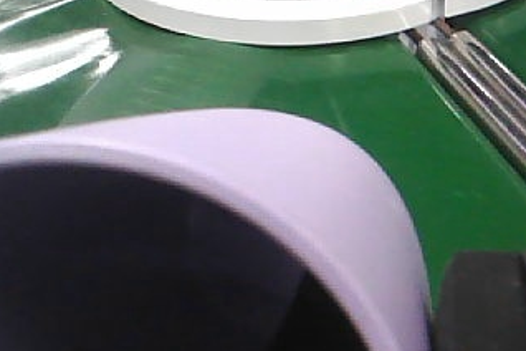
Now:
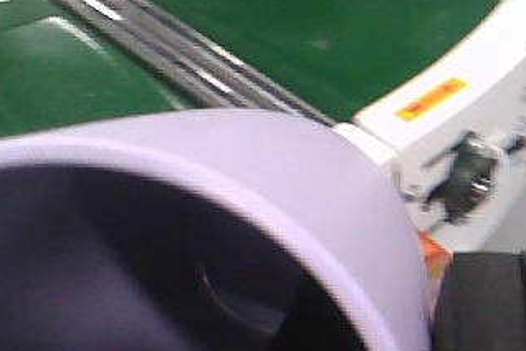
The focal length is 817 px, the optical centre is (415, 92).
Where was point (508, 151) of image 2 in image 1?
out of view
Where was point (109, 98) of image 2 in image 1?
[479, 205]
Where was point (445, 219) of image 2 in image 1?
out of view
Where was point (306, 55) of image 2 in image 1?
out of view
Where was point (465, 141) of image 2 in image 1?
out of view
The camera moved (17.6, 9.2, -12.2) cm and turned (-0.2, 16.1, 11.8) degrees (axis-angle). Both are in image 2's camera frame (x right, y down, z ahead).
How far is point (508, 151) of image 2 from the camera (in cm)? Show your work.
In image 1: out of view, so can't triangulate
Estimated depth ~ 81.5 cm
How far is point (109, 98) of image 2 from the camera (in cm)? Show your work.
In image 1: (479, 205)
Lens distortion: small
Corrected for the turn = (479, 205) rotated by (0.2, -16.1, -11.8) degrees = (271, 212)
Shift in x = 271 - 109 = 162 px
Pixels from centre = 271 - 415 = -144 px
Depth = (focal length * move right - pixels from centre * move ahead) / shift = (817 * 17.6 - (-144) * (-12.2)) / 162 = (14379.2 - 1756.8) / 162 = 12622.4 / 162 = 77.9 cm
